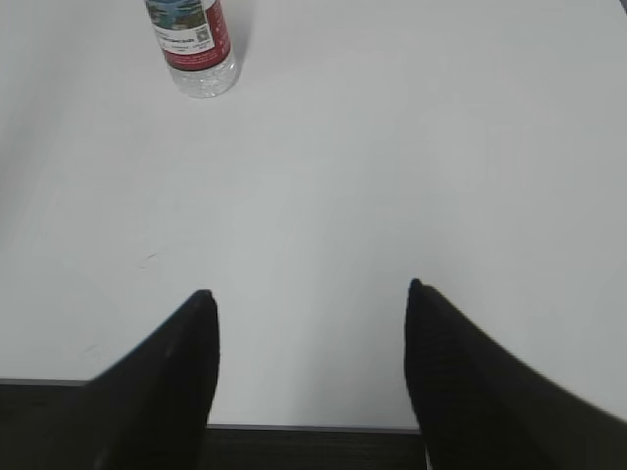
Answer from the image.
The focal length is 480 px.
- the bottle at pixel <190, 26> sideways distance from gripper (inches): 3.7 to the left
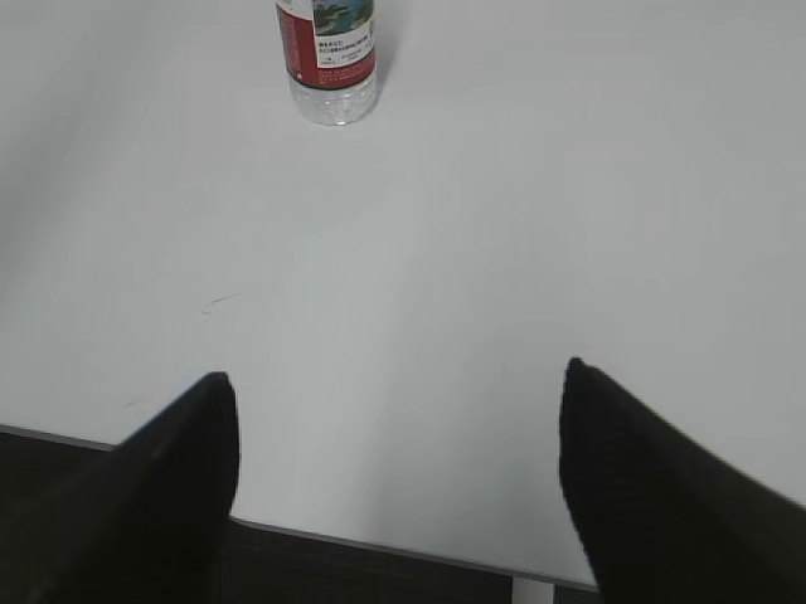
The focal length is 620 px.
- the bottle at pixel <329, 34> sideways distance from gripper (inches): 1.5 to the left
